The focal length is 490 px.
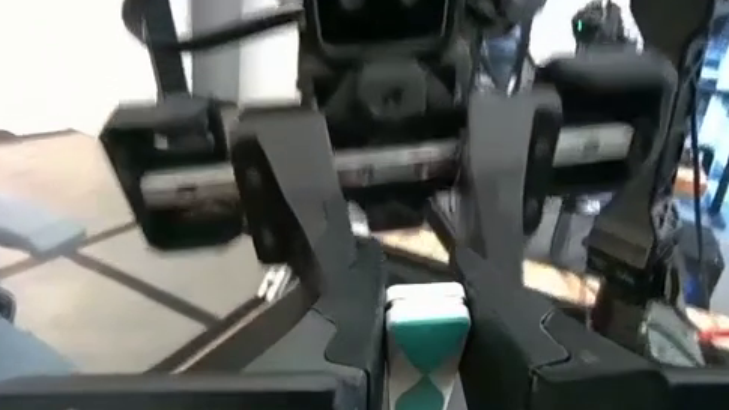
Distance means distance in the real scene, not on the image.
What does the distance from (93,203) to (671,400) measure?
10.383 ft

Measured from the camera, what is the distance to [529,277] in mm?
630

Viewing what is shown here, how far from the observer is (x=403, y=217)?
7.38 inches

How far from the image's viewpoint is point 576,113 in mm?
169

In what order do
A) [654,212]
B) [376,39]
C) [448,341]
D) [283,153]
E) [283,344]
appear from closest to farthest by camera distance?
[283,344] → [448,341] → [283,153] → [376,39] → [654,212]

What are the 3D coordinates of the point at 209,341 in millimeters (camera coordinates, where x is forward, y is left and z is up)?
(486, 151, -134)

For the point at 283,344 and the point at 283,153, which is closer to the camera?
the point at 283,344

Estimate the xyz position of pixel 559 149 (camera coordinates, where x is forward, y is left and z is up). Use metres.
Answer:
(0.173, -0.071, 0.020)

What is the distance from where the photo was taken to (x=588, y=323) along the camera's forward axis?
0.561 metres

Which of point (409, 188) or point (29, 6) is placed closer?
point (409, 188)

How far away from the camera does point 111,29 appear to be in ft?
12.184

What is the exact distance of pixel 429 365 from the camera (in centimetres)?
9.1

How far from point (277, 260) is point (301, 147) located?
42 millimetres

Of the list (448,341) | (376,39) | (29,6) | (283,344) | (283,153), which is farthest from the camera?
(29,6)

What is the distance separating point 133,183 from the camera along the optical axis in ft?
0.540

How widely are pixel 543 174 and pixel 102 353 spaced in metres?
1.875

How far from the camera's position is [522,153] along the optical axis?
14.7 centimetres

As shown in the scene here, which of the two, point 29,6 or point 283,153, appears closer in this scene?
point 283,153

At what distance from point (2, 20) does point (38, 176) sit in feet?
4.269

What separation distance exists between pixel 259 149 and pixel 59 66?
4.316 m

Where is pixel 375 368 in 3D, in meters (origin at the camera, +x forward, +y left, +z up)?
(0.068, -0.002, -0.022)

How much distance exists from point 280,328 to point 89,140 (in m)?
3.963

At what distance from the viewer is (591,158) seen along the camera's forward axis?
0.576 ft
